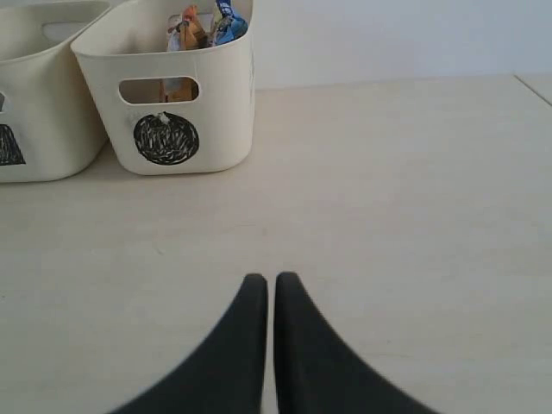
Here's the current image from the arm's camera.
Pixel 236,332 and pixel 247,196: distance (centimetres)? They're about 36.1 centimeters apart.
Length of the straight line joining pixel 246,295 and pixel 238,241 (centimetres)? That's roughly 29.0 centimeters.
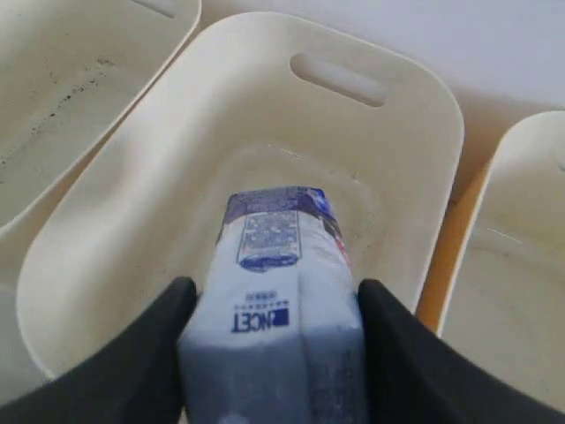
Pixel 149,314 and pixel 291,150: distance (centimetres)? They're about 30.9 centimeters apart.
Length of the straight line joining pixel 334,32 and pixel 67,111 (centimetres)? That's roughly 27.3 centimeters.
